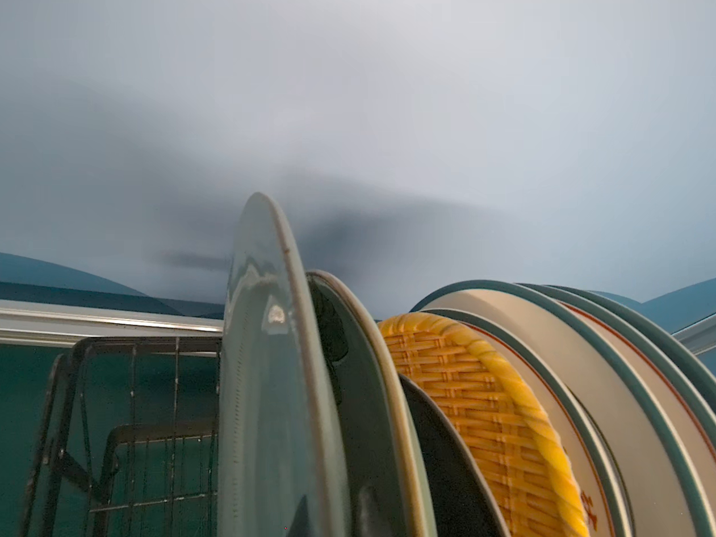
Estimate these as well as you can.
The spot at x=222, y=5 has a depth from the camera of 209mm.
The spot at x=574, y=215 has a depth from the camera of 399mm.
The spot at x=524, y=356 has a depth from the camera of 171mm.
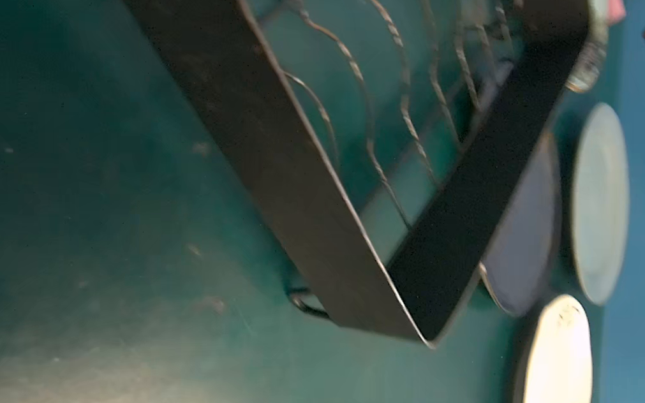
The spot at x=210, y=288 has a depth from the camera of 180mm.
The spot at x=3, y=143 has a depth from the camera of 137mm.
The spot at x=23, y=18 has a depth from the camera of 142mm.
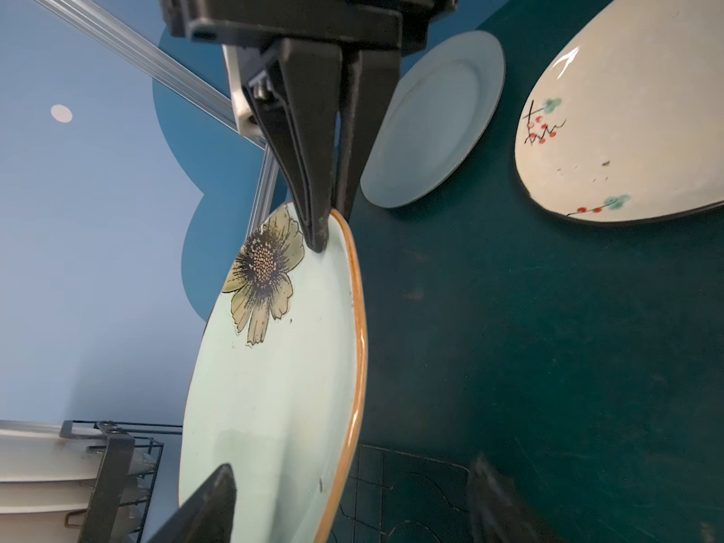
The spot at x=211, y=97 has a depth from the camera of 630mm.
The spot at x=616, y=23 has a depth from the camera of 290mm.
The spot at x=129, y=240 has a depth from the camera of 505mm.
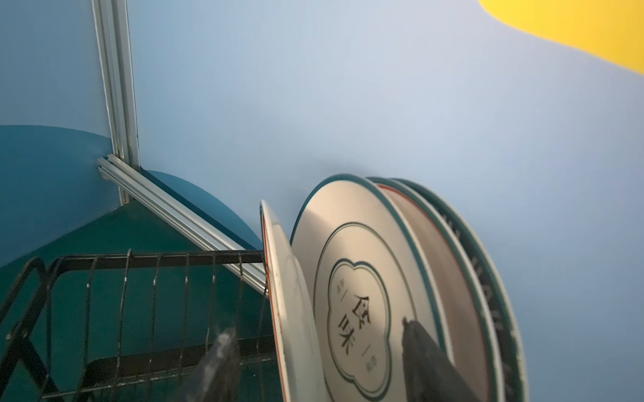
The spot at x=390, y=335 has a depth from the camera of 170mm.
The spot at x=70, y=243 has a depth from the camera of 495mm.
The spot at x=637, y=21 has a depth from the camera of 203mm.
